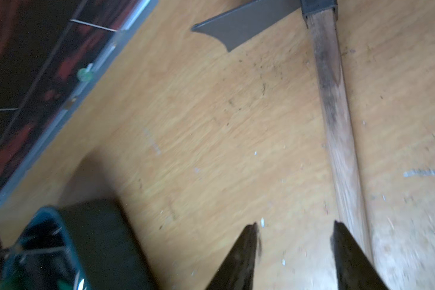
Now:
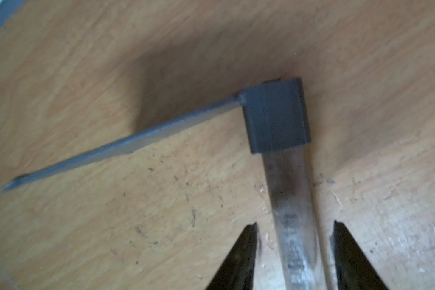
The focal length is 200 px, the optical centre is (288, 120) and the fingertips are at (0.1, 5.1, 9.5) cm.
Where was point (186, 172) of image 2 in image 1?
[261, 59]
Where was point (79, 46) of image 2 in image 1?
out of view
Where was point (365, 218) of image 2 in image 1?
[377, 74]
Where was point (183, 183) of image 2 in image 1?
[258, 67]
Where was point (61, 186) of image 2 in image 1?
[188, 80]
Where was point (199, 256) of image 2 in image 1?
[266, 114]
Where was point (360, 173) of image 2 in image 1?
[372, 42]
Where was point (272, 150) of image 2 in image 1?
[314, 11]
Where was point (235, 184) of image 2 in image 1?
[290, 63]
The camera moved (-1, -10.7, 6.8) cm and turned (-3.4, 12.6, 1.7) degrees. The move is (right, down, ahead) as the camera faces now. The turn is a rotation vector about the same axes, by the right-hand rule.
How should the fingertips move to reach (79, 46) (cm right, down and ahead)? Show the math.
In image 1: out of view, so can't triangulate
Depth ≈ 14.1 cm
Right of the camera ≈ -14.8 cm
Down from the camera ≈ -4.9 cm
Offset = (right, down, depth) - fingertips = (-14.8, -4.9, 14.1) - (0.1, 5.1, 9.5) = (-14.9, -10.0, 4.6) cm
Between the fingers? no
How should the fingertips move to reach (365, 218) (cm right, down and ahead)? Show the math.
In image 1: (377, 74)
Lens distortion: small
With the camera's turn undone = (377, 74) rotated by (3.4, -12.6, -1.7) degrees = (328, 63)
Shift in y = 63 - 218 = -155 px
Pixels from centre = 63 - 120 = -57 px
Depth = (focal length × move down - pixels from centre × move ahead) / shift = (200 × (-10.7) - (-57) × 6.8) / (-155) = (-2140 - (-387.6)) / (-155) = -1752.4 / (-155) = 11.3 cm
Right of the camera ≈ 4.3 cm
Down from the camera ≈ 5.1 cm
Offset = (right, down, depth) - fingertips = (4.3, 5.1, 11.3) - (0.1, 5.1, 9.5) = (4.2, 0.0, 1.8) cm
Between the fingers? no
